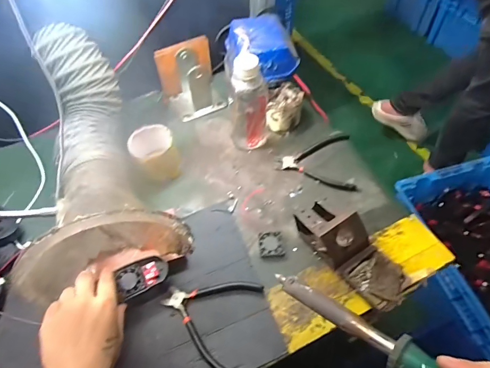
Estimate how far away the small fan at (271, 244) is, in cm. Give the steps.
Edges: (258, 247), (284, 247)
Actual span across the view ~ 4.2 cm
Span in the image = 284 - 258 = 26 px
Focal length ~ 340 px
Depth = focal length * actual span / span in the image = 340 * 4.2 / 26 = 54.9 cm
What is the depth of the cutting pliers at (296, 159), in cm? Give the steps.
Edges: (280, 159), (358, 190)
Actual span across the view ~ 15.9 cm
Span in the image = sqrt((358 - 280)**2 + (190 - 159)**2) = 84 px
Depth = focal length * actual span / span in the image = 340 * 15.9 / 84 = 64.4 cm
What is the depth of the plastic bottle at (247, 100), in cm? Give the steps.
Edges: (248, 51), (251, 149)
Actual span across the view ~ 17.8 cm
Span in the image = sqrt((251 - 248)**2 + (149 - 51)**2) = 98 px
Depth = focal length * actual span / span in the image = 340 * 17.8 / 98 = 61.8 cm
